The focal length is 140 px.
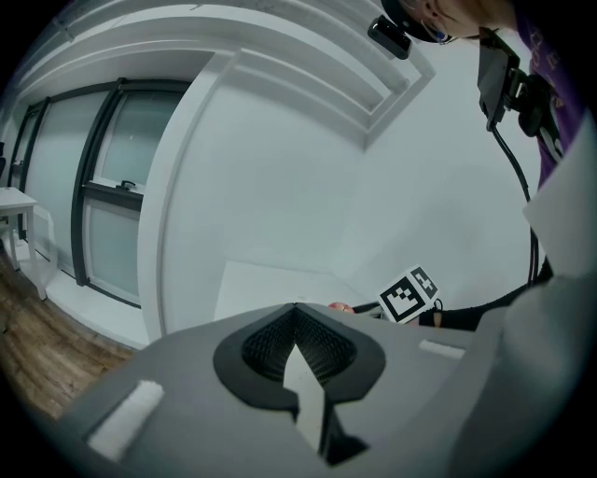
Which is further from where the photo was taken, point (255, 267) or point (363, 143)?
point (363, 143)

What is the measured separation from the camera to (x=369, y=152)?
0.761m

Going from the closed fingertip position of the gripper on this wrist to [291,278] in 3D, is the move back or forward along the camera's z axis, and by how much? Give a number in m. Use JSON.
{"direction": "forward", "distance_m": 0.524}

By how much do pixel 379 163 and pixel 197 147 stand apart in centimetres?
93.5

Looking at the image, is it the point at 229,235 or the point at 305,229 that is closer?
the point at 229,235

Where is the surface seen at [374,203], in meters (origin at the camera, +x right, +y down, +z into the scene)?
(0.407, -0.178, 0.680)

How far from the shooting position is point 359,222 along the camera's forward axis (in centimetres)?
75.0

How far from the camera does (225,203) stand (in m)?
0.585

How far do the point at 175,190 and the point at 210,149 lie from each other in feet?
0.786

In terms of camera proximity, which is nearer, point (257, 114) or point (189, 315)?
point (257, 114)

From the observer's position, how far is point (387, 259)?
21.86 inches

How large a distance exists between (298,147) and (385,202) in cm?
51.4

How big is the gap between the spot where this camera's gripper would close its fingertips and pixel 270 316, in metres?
0.035

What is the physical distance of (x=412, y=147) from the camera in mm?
500

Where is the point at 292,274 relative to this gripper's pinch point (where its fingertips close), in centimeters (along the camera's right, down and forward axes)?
(-3.3, 13.3, 57.6)

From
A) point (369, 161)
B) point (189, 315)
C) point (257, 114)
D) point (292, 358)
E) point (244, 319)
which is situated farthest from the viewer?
point (369, 161)

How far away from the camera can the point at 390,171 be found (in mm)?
612

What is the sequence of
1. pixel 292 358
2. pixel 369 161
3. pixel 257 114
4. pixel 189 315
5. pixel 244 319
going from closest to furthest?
pixel 244 319 → pixel 292 358 → pixel 257 114 → pixel 189 315 → pixel 369 161

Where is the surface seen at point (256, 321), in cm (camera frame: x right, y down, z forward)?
(-2.6, 5.3, 7.9)

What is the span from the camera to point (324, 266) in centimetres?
84.0

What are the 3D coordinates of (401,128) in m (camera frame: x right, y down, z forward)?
(0.578, -0.607, 0.556)

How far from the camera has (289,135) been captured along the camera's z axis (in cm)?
62.2

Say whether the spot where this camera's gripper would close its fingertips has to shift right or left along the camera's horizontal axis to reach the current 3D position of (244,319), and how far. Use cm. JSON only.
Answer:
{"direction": "left", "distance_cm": 4.2}

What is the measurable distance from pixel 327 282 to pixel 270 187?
22.03 inches

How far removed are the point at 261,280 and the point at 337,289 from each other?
359 mm

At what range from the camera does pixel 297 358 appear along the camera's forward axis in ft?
0.781

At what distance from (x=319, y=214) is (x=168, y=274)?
843 mm
